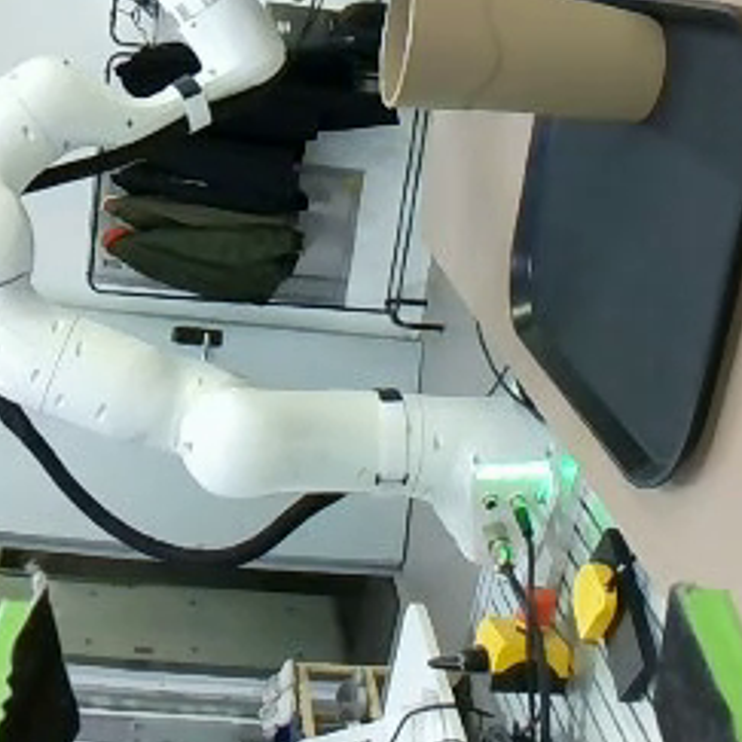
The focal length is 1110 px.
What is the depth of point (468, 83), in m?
0.609
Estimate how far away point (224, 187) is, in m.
4.333
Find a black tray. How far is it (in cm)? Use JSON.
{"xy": [639, 212], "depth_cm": 65.5}
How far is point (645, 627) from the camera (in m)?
0.886
